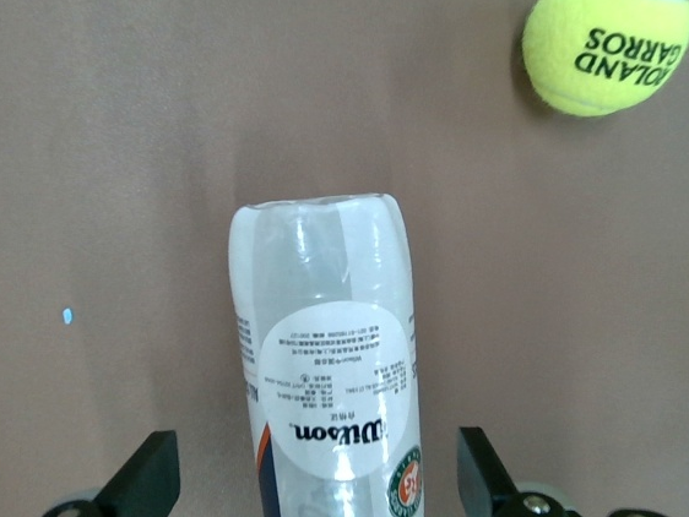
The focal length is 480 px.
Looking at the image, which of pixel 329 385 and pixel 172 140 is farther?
pixel 172 140

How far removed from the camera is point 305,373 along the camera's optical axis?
175 mm

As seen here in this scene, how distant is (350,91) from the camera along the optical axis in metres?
0.225

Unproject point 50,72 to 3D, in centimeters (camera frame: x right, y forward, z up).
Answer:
(-12.2, 19.8, 7.7)

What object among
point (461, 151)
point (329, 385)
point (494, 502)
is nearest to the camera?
point (494, 502)

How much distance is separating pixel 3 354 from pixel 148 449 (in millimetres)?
121

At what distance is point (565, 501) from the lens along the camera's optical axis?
28.6 cm

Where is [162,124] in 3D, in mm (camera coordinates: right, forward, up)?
(-80, 210, 59)

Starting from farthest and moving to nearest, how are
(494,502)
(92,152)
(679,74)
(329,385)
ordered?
(679,74), (92,152), (329,385), (494,502)

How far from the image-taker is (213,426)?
23.4 centimetres

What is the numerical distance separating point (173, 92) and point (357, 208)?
102 mm

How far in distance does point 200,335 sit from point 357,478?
0.099 meters

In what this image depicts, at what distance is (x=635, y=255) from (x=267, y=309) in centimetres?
22.2

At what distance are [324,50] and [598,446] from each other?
0.278 m

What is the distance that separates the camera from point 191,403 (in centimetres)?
23.0

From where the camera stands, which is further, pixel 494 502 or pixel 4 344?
pixel 4 344

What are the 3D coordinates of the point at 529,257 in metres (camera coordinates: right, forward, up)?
(0.101, 0.258, 0.000)

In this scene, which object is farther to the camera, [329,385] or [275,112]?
[275,112]

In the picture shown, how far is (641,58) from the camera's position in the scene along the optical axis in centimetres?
19.1

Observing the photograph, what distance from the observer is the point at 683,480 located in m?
0.307

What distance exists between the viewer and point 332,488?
18.1cm

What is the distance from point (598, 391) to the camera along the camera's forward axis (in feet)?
0.924

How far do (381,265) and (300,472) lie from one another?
8.6 centimetres
